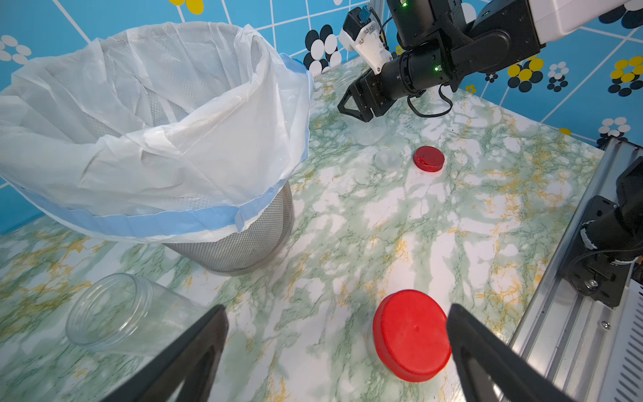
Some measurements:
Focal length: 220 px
is the white plastic bag at x=213, y=130 left of the jaws
A. No
B. Yes

B.

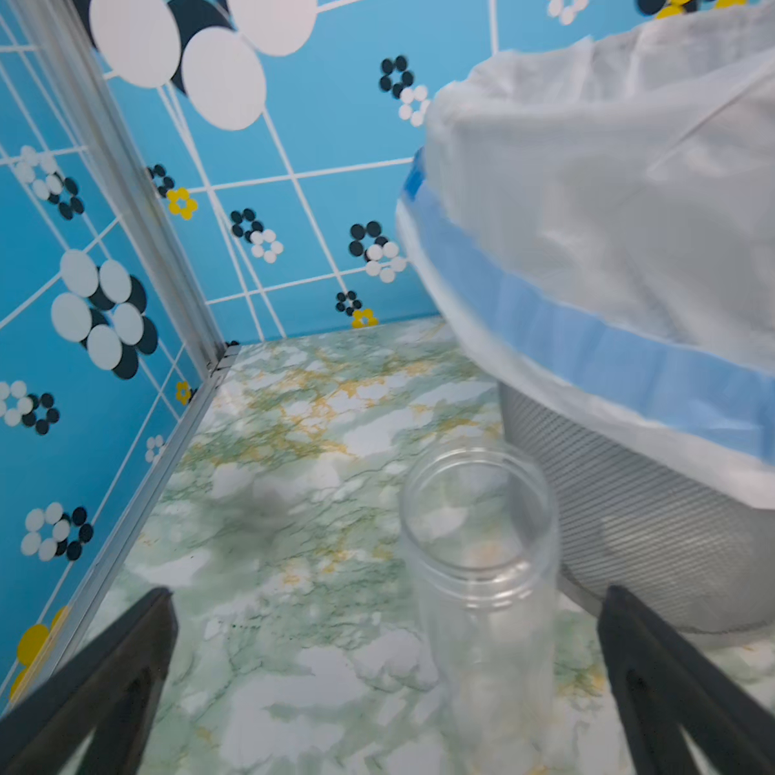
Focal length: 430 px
is the plastic bag at x=686, y=214 left of the jaws
A. No
B. Yes

A.

